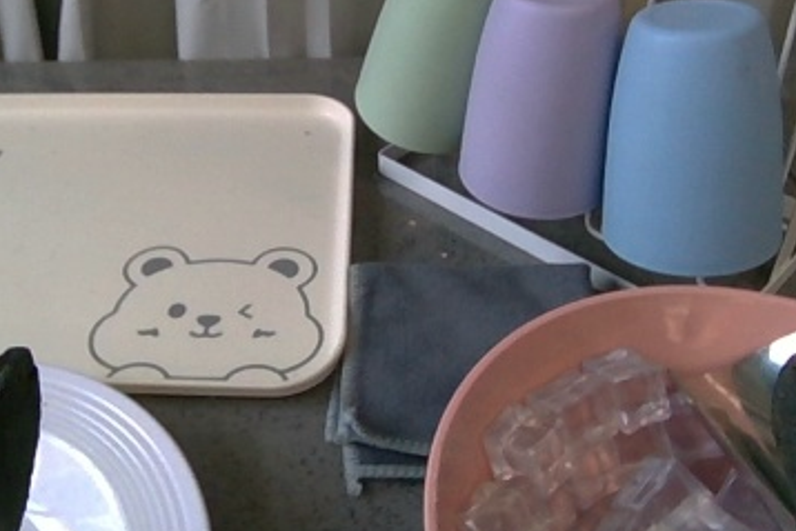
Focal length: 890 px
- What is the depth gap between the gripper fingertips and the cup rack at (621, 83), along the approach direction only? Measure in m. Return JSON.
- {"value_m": 0.274}
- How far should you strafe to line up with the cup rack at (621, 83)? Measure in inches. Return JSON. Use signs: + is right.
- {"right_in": 4.5}
